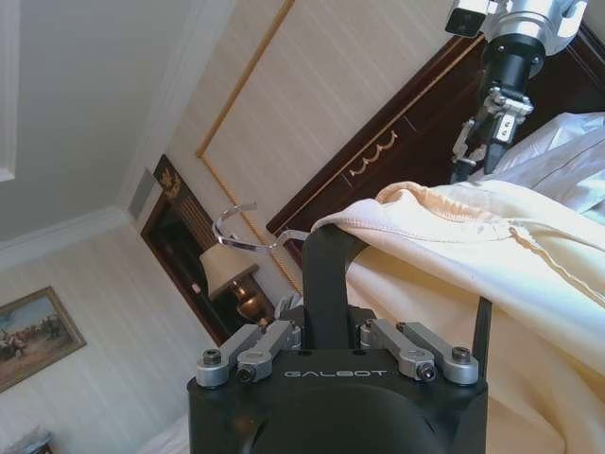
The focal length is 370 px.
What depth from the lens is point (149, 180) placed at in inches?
135.18

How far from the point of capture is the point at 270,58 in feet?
7.144

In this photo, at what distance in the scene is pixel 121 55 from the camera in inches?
90.99

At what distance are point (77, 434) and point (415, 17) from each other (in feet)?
11.885

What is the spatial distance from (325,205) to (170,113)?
1.526 metres

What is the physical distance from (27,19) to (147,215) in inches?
84.07

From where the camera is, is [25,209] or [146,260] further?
[146,260]

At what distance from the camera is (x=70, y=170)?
2.954 meters

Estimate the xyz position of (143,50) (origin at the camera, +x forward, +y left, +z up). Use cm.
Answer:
(238.6, 104.2, 116.5)

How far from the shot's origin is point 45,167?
2.732 metres

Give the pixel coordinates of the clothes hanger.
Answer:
[295,235]

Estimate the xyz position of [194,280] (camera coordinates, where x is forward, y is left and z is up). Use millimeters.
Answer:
(3906, 1158, -518)

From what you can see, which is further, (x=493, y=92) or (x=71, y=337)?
(x=71, y=337)

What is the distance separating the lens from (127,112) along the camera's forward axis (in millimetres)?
2794

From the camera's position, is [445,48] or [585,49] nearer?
[585,49]

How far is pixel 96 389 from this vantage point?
3095mm

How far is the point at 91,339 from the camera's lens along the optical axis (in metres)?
3.248

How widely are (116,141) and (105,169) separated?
372mm
